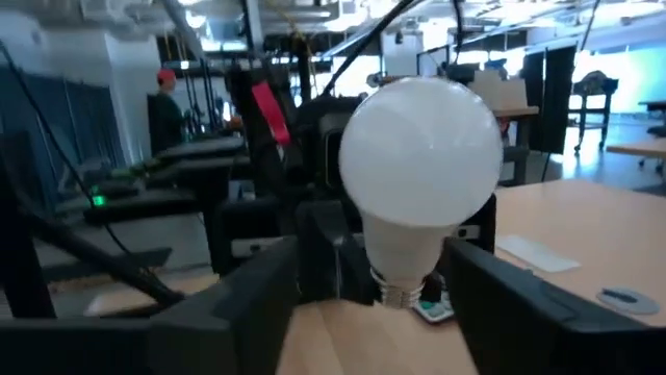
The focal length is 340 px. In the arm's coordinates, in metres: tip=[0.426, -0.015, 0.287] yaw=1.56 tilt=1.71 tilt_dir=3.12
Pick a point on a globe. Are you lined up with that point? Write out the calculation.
Globe: pixel (421, 156)
Where the gripper would land if it went straight down: below the picture
Offset right in the picture ~ 0.020 m
Offset up in the picture ~ 0.010 m
Picture right, in the arm's axes = (cos(yaw), sin(yaw)) = (cos(1.56), sin(1.56)) = (0.011, 1.000)
Picture up, in the arm's axes = (-sin(yaw), cos(yaw)) = (-1.000, 0.011)
Move = offset right * picture right + offset up * picture up = 0.020 * (0.011, 1.000) + 0.010 * (-1.000, 0.011) = (-0.010, 0.020) m
New position = tip + move = (0.426, -0.015) + (-0.010, 0.020) = (0.416, 0.005) m
Distance to move = sqrt((-0.010)**2 + 0.020**2) = 0.022 m
Lined up (within 0.02 m)? 0.022 >= 0.02, so no
